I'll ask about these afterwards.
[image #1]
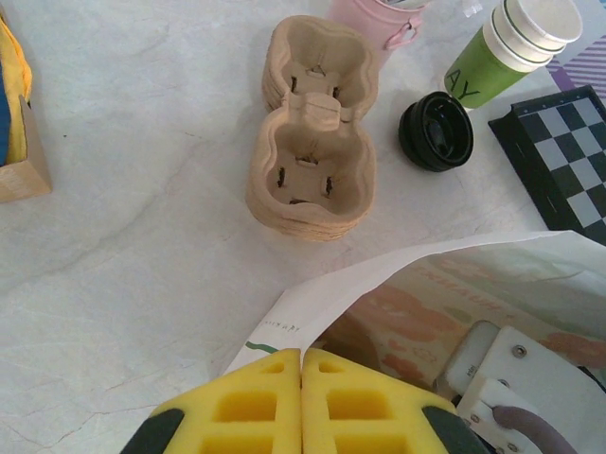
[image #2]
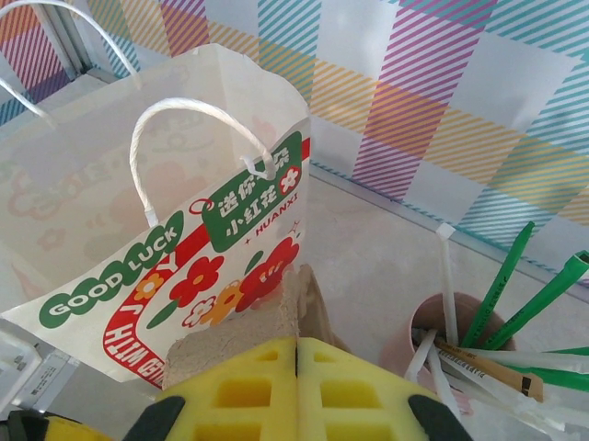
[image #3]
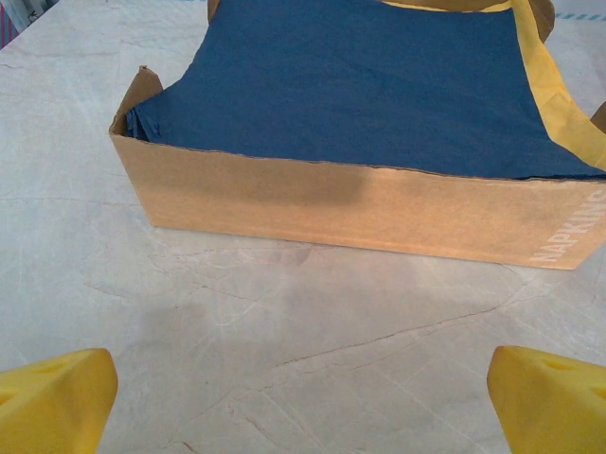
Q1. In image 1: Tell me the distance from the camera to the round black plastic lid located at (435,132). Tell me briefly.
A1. Approximately 444 mm.

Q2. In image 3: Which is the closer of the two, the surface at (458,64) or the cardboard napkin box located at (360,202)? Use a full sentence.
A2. The cardboard napkin box located at (360,202) is closer to the camera.

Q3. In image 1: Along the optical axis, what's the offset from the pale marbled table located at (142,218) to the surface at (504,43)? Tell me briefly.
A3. Close to 63 mm.

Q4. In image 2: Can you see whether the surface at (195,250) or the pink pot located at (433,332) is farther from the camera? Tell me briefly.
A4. That would be the pink pot located at (433,332).

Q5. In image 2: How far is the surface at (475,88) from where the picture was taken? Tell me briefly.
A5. Roughly 390 mm from the viewpoint.

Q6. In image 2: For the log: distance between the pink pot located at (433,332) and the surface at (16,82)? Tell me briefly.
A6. Roughly 803 mm.

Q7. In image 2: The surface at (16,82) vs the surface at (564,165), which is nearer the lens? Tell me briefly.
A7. The surface at (564,165) is in front.

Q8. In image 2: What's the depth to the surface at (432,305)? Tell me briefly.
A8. Roughly 347 mm from the viewpoint.

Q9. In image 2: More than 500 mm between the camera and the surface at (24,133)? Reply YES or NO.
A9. NO

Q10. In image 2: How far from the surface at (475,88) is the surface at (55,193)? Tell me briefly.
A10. Roughly 416 mm.

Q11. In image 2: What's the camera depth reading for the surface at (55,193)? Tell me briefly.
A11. The surface at (55,193) sits about 273 mm away.

